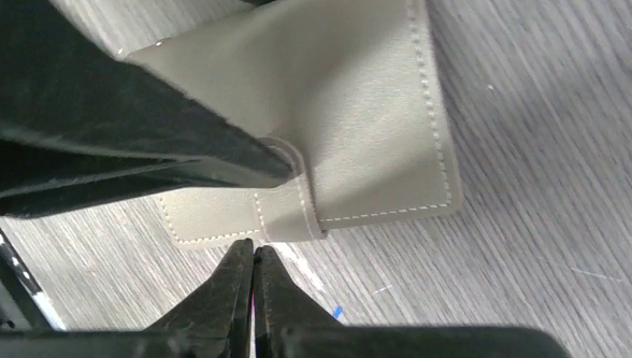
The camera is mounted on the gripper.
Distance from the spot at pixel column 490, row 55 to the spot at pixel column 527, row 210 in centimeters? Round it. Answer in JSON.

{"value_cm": 5}

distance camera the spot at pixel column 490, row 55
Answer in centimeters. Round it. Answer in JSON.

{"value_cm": 15}

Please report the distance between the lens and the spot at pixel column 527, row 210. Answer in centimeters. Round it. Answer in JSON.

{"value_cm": 16}

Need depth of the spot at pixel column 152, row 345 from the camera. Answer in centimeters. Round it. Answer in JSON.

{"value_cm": 3}

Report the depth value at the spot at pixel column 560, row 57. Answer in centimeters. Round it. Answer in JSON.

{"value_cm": 14}

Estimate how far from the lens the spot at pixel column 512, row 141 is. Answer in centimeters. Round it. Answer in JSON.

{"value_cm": 15}

